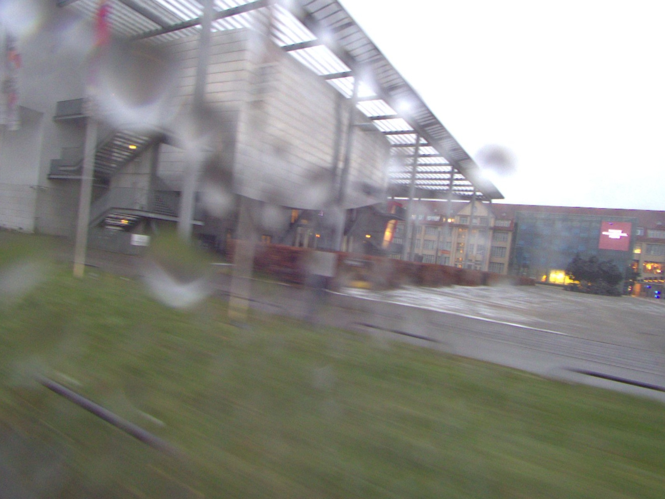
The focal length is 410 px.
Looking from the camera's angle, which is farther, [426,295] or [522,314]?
[426,295]

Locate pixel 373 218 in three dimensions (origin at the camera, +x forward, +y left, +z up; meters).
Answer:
(50.77, -5.13, 3.67)

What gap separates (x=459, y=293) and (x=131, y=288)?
57.0 ft

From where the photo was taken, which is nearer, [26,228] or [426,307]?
[426,307]

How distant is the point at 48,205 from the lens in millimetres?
29551

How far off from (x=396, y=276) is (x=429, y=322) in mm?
9065

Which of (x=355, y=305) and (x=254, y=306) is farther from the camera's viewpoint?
(x=355, y=305)

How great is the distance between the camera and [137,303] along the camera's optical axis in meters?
7.49

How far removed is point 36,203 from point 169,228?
1132 centimetres

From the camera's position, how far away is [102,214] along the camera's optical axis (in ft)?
70.0

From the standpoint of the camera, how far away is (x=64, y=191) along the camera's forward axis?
100.0 feet

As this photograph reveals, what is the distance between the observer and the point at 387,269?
17.9 meters

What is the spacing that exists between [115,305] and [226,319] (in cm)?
186

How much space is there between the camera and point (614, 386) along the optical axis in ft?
18.1

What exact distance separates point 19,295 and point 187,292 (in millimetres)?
3360

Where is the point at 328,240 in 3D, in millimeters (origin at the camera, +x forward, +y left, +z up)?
(7433, 65, 145)

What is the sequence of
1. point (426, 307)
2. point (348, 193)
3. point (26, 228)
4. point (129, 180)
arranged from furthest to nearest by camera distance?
point (348, 193) > point (26, 228) > point (129, 180) > point (426, 307)

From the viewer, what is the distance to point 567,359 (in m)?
7.60

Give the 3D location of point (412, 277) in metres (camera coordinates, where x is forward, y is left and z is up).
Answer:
(23.08, -4.53, -1.50)

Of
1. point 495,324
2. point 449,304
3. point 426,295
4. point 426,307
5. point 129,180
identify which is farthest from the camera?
point 129,180

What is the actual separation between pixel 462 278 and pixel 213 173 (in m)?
19.0

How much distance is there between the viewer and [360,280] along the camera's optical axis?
10655 millimetres

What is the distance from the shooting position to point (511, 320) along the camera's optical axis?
1206 centimetres
